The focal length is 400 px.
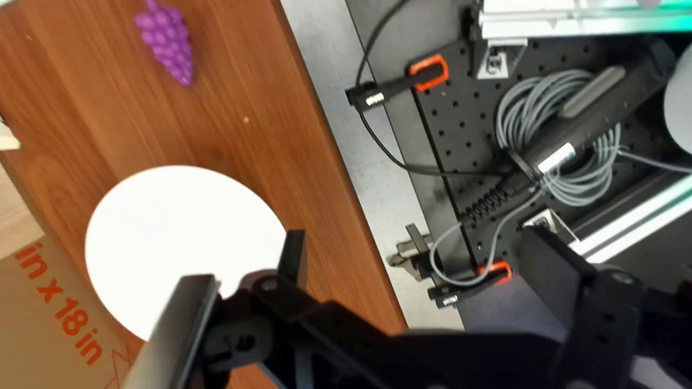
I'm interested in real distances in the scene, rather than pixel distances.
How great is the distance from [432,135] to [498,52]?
0.108 m

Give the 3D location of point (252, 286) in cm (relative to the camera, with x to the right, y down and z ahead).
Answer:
(-2.7, 2.5, 11.2)

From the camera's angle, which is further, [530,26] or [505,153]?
[505,153]

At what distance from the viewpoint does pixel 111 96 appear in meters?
0.412

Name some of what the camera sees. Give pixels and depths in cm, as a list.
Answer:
- bowl [178, 243]: 44.5 cm

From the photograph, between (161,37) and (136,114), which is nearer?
(161,37)

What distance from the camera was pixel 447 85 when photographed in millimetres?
438

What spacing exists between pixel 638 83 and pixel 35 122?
61.5cm

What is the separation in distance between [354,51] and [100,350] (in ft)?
1.500

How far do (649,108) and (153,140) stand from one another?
0.536 metres

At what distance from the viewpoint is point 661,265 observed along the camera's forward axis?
0.496 meters

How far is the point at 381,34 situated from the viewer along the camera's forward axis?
0.435 metres

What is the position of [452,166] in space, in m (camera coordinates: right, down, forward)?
(0.122, -0.034, 0.460)

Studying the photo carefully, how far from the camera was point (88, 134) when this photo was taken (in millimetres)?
424

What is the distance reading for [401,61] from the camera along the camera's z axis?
44.4cm

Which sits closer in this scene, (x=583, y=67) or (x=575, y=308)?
(x=575, y=308)

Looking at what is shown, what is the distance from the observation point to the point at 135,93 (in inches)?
16.17

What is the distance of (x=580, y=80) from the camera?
1.391 feet
